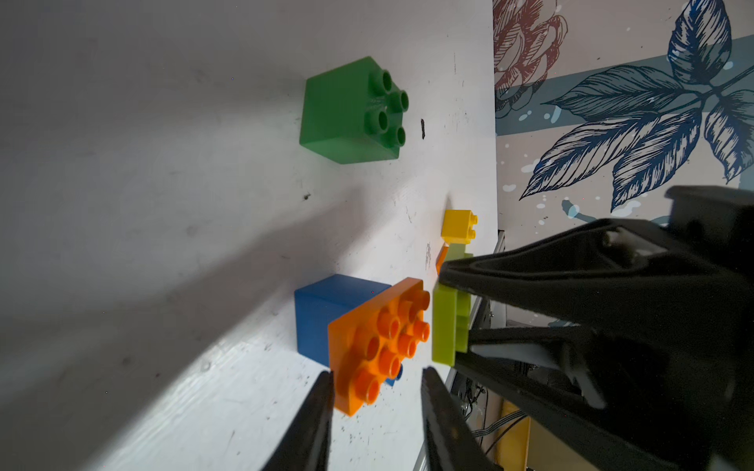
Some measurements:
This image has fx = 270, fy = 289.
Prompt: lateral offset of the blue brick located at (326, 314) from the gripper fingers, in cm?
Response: left 2.3

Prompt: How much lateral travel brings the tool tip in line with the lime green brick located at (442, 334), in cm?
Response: right 2.7

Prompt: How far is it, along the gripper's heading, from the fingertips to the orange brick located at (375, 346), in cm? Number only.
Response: 1.2

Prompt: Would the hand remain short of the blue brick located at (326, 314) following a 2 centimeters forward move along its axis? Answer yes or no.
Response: yes

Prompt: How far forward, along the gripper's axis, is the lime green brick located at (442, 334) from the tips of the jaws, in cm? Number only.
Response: 1.5

